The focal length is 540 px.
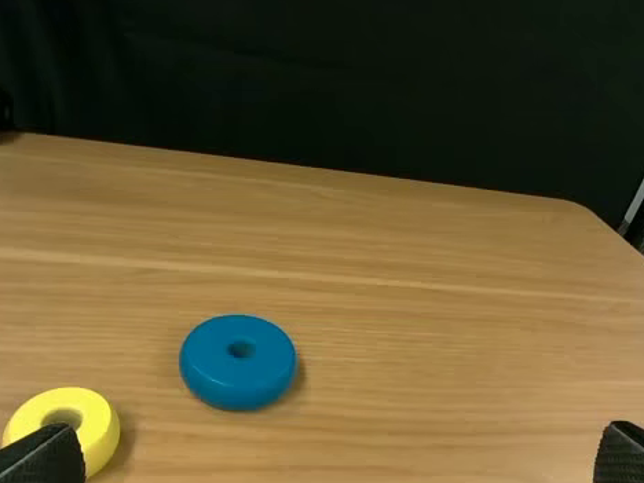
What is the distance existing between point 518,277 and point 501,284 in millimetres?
27

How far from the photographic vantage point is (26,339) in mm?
315

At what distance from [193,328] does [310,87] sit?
17.16 inches

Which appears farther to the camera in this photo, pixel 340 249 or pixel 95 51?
pixel 95 51

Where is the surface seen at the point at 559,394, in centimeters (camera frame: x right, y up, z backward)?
(16.2, -10.4, -35.5)

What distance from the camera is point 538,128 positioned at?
2.461 feet

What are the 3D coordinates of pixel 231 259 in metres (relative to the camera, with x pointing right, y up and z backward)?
(-0.071, -0.015, -0.429)

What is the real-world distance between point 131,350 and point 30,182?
9.57 inches

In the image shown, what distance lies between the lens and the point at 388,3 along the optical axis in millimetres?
654

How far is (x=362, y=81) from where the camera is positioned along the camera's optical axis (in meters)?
0.697

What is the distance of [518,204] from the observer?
0.646m

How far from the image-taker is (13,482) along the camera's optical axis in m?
0.077

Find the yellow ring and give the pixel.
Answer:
[105, 434]

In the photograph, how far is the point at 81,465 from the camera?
9.7cm

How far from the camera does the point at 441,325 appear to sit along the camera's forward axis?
1.314 ft

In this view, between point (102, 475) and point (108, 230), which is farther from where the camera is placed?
point (108, 230)

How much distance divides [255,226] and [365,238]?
0.102m

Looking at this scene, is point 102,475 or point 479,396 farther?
point 479,396
